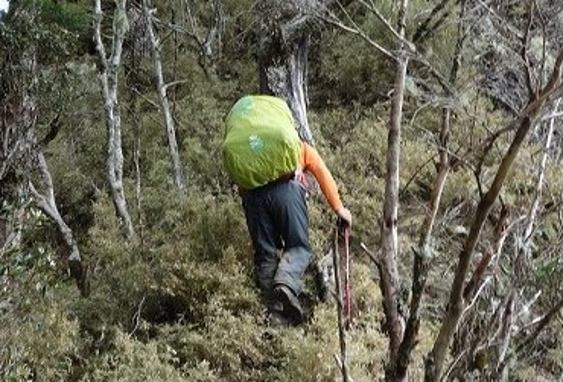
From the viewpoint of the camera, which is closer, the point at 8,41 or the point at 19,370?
the point at 19,370

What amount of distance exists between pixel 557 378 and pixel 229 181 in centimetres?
353

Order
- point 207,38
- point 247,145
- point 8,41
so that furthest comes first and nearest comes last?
1. point 207,38
2. point 8,41
3. point 247,145

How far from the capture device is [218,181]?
6.97 metres

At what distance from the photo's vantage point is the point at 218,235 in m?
6.18

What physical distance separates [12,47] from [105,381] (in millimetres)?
2648

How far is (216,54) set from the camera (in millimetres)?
9037

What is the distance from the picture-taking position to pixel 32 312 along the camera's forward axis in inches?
190

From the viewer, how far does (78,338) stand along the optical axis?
5.56 m

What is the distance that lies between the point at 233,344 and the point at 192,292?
749 millimetres

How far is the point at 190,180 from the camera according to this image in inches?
292

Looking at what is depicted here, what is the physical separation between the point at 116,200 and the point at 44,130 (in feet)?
3.08

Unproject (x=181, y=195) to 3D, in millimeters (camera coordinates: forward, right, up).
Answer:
(6886, -966, -29)

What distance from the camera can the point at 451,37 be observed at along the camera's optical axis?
6901mm

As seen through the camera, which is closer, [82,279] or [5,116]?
[5,116]

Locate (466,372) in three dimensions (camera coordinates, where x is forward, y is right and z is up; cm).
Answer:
(331, 82, -79)

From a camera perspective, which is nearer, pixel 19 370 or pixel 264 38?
pixel 19 370

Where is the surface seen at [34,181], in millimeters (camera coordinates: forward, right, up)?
(6430, -2246, 95)

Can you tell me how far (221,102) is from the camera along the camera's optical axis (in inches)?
329

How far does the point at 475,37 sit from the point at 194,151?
137 inches

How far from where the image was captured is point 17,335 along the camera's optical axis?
4.57 m

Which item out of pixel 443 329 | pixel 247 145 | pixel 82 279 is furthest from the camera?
pixel 82 279

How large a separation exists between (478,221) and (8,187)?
411 centimetres
